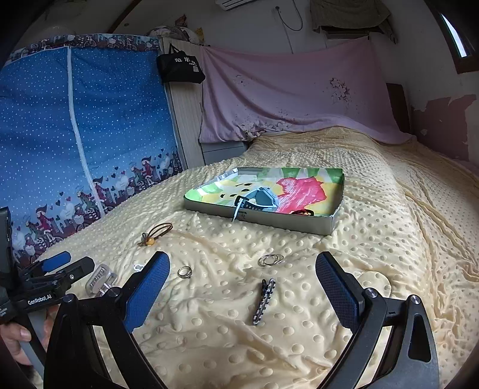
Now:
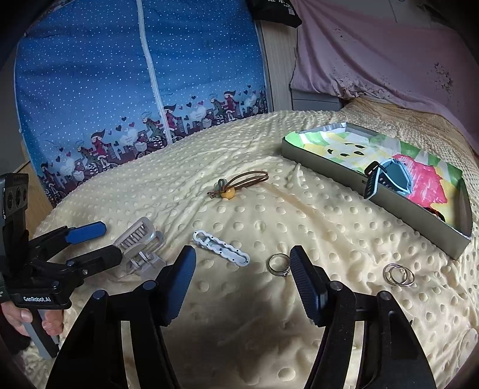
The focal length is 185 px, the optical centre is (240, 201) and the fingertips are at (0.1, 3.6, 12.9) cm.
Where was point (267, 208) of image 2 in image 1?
[174, 244]
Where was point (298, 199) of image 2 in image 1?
[192, 235]
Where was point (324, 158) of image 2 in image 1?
[212, 204]
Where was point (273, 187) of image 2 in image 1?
[177, 231]
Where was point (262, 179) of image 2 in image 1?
[170, 228]
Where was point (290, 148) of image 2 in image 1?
[189, 203]
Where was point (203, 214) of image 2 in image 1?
[137, 256]
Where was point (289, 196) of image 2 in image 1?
[187, 234]
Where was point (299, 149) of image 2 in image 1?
[195, 202]
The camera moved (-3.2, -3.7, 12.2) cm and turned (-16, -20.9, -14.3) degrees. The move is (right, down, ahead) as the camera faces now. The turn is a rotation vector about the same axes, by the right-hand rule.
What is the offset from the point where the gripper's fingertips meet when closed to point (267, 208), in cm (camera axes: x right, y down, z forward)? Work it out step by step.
Match in image 1: (174, 244)
Lens distortion: too large to triangulate
Depth ≈ 19.4 cm
Right of the camera = (x - centre x) * depth / focal length = (267 - 240) * 19.4 / 185 = 2.8 cm
Down from the camera = (y - centre y) * depth / focal length = (208 - 201) * 19.4 / 185 = 0.7 cm
Offset = (right, down, depth) - fingertips = (2.8, 0.7, 19.4) - (0.1, 3.6, 12.9) = (2.7, -2.9, 6.5) cm
Between the fingers? no
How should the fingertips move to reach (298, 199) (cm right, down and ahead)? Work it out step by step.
Match in image 1: (192, 235)
Lens distortion: too large to triangulate
Depth ≈ 19.5 cm
Right of the camera ≈ 6.4 cm
Down from the camera ≈ -0.2 cm
Offset = (right, down, depth) - fingertips = (6.4, -0.2, 19.5) - (0.1, 3.6, 12.9) = (6.3, -3.8, 6.6) cm
Between the fingers? no
